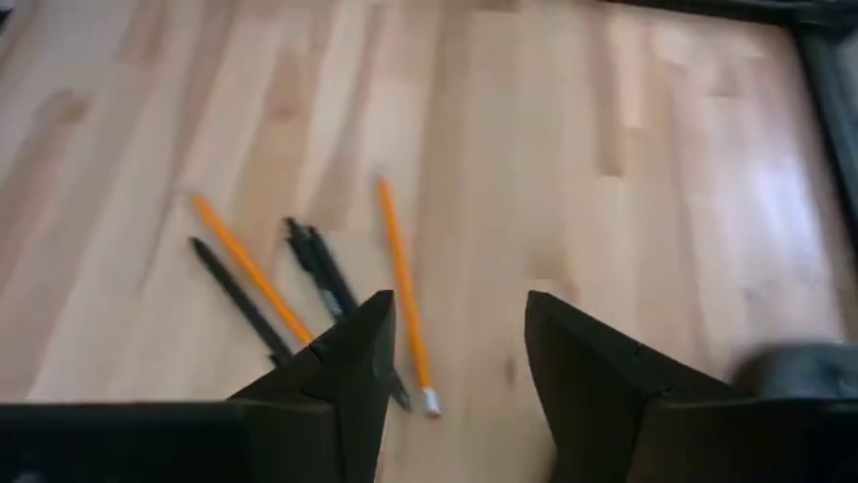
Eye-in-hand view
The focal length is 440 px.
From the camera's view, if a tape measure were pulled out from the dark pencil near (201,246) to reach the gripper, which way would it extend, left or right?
Right
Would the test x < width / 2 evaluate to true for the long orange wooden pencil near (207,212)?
Yes
